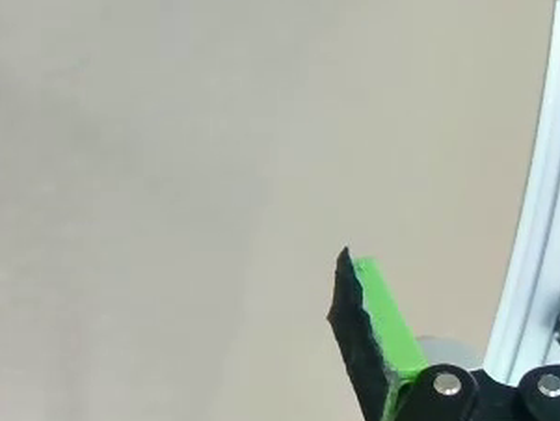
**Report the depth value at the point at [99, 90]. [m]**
Approximately 0.315 m.

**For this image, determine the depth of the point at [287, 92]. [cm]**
32.7 cm.

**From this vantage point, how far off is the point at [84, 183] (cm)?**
That's 32.1 cm.

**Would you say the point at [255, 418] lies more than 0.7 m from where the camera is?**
No.

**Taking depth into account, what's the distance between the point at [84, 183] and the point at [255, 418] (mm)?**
roughly 153 mm

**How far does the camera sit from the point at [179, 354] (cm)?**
Depth: 34.1 cm.

